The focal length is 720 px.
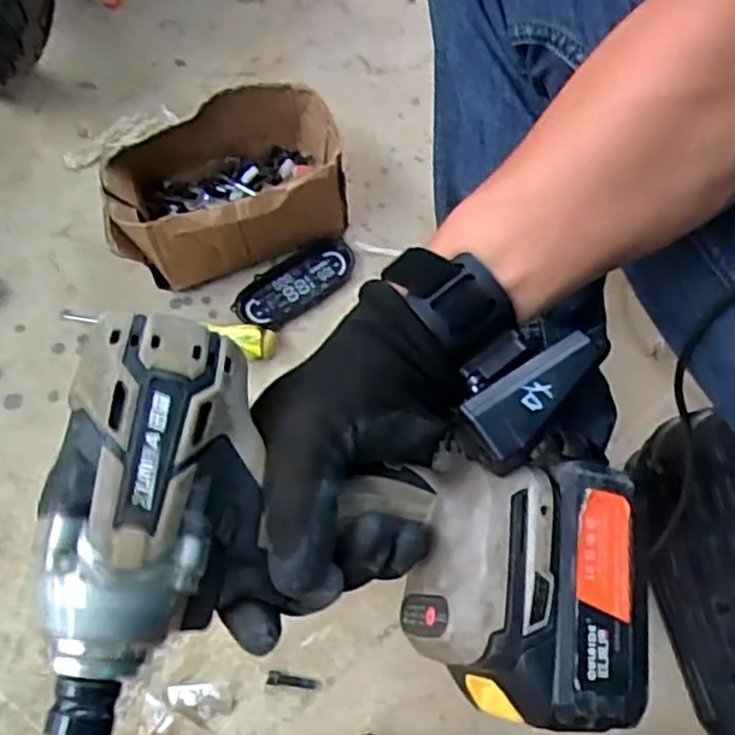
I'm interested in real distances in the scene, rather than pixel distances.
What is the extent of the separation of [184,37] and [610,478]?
2.428ft

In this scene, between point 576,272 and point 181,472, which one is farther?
point 576,272

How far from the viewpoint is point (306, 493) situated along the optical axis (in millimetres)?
262

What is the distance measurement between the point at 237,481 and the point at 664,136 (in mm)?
216

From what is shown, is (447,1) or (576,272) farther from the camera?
(447,1)

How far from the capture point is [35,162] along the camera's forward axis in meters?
0.777

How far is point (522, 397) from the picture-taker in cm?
30.2

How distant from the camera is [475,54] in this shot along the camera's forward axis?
0.398m

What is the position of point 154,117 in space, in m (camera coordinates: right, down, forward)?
(-0.232, -0.273, 0.782)

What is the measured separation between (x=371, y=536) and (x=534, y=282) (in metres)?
0.127

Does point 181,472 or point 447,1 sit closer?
point 181,472

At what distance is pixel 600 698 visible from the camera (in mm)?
290

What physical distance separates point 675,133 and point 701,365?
16.4 cm

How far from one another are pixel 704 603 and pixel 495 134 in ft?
1.172

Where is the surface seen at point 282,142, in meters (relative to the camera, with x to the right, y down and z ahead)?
(-0.089, -0.235, 0.748)

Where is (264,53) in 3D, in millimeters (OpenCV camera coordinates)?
(-121, -369, 841)

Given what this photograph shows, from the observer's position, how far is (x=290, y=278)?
711mm

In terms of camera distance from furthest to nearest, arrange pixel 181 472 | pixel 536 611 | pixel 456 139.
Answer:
1. pixel 456 139
2. pixel 536 611
3. pixel 181 472

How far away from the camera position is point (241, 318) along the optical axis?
0.691 meters

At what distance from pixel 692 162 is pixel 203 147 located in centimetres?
55.5

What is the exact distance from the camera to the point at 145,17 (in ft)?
2.822

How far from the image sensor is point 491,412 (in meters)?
0.299

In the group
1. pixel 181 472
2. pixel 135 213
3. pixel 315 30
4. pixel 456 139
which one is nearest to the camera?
pixel 181 472
